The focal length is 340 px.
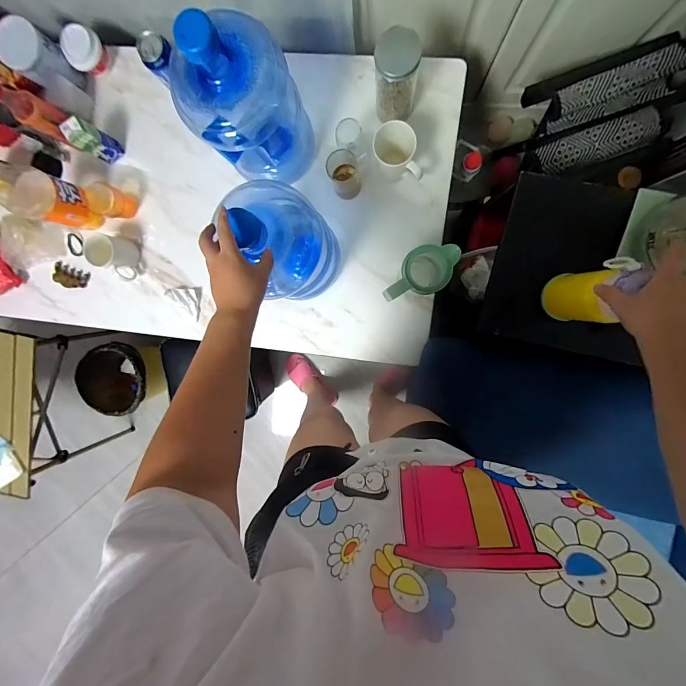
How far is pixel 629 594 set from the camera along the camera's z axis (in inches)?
7.37

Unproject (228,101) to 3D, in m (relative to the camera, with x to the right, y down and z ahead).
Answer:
(-0.195, -0.412, 0.576)

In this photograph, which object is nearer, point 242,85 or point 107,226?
point 242,85

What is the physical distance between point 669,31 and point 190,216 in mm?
1176

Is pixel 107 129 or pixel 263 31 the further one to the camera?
pixel 107 129

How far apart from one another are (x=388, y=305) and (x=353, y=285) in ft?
0.322

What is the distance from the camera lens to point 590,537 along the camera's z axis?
218 millimetres

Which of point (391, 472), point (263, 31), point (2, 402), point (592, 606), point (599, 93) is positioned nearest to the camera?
point (592, 606)

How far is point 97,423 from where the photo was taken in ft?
5.338

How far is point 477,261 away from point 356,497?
68.0 cm

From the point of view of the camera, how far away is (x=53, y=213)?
73.3cm

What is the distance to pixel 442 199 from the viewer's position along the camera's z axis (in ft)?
2.505

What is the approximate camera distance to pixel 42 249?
840 mm

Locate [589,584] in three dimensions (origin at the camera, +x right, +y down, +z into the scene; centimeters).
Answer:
(14.5, 14.2, 19.8)

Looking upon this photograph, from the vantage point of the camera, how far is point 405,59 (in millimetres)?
598

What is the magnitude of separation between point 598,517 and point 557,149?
843 mm

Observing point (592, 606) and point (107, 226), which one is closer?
point (592, 606)

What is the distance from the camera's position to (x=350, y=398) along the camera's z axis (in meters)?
1.325

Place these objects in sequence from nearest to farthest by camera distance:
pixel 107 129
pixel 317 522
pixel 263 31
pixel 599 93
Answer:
1. pixel 317 522
2. pixel 263 31
3. pixel 599 93
4. pixel 107 129

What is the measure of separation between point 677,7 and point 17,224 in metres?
1.528

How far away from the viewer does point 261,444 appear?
4.700ft

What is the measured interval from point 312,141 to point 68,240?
0.671 meters

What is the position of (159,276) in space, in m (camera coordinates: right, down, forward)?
(-0.474, -0.171, 0.870)
